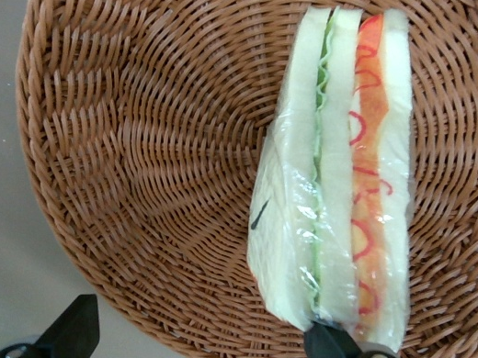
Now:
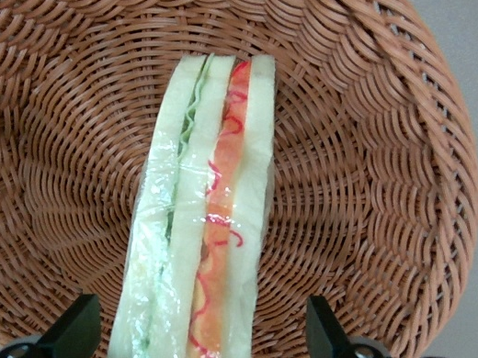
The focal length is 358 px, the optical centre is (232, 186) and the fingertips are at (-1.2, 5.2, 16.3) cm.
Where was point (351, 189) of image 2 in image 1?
out of view
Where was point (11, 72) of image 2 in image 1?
[115, 29]
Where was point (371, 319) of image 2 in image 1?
out of view
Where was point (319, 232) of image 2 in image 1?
[442, 166]
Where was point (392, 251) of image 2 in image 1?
out of view
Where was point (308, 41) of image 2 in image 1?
out of view
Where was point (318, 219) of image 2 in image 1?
[441, 152]
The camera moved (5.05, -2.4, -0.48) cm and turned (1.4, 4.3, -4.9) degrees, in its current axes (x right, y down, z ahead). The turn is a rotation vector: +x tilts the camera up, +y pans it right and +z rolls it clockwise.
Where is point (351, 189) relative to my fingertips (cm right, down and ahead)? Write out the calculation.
Match in image 1: out of view, so can't triangulate
Estimated depth ~ 19.8 cm
Right of the camera = (x - centre x) * depth / focal length = (351 - 232) * 19.8 / 358 = 6.6 cm
Down from the camera = (y - centre y) * depth / focal length = (189 - 186) * 19.8 / 358 = 0.2 cm
Offset = (right, down, depth) - fingertips = (6.6, 0.2, 19.8) - (-1.2, 5.2, 16.3) = (7.8, -5.0, 3.5) cm
Between the fingers? no
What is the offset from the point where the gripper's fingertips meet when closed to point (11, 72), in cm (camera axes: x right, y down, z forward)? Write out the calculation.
Match in image 1: (115, 29)
Lens distortion: small
Corrected for the turn = (115, 29) rotated by (-1.4, -4.3, 4.9) degrees = (100, 25)
Shift in x = 100 - 11 = 89 px
Pixels from centre = 100 - 232 = -132 px
Depth = (focal length * move right - pixels from centre * move ahead) / shift = (358 * 5.05 - (-132) * (-0.48)) / 89 = (1807.9 - 63.36) / 89 = 1744.54 / 89 = 19.6 cm
Right of the camera ~ -12.2 cm
Down from the camera ~ -6.4 cm
Offset = (right, down, depth) - fingertips = (-12.2, -6.4, 19.6) - (-1.2, 5.2, 16.3) = (-11.0, -11.6, 3.3) cm
Between the fingers? no
